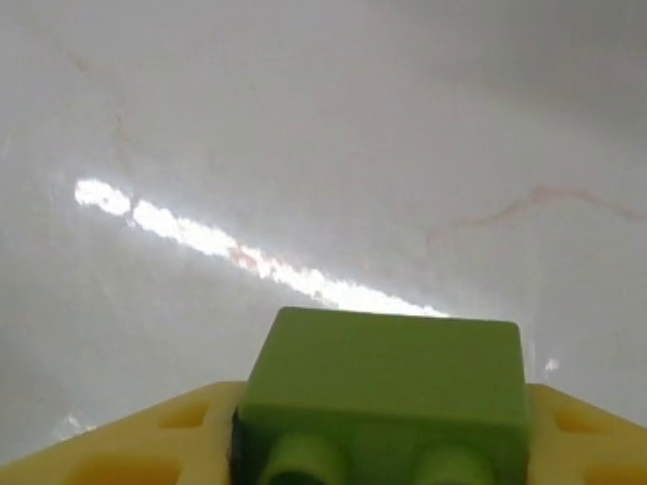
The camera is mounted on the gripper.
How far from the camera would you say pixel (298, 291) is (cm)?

18.7 cm

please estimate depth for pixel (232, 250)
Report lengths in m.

0.188 m

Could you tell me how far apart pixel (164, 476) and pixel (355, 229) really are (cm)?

10.7 cm

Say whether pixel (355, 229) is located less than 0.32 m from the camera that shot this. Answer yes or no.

yes

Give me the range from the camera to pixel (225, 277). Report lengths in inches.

7.5 in

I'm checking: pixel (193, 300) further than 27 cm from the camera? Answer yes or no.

no

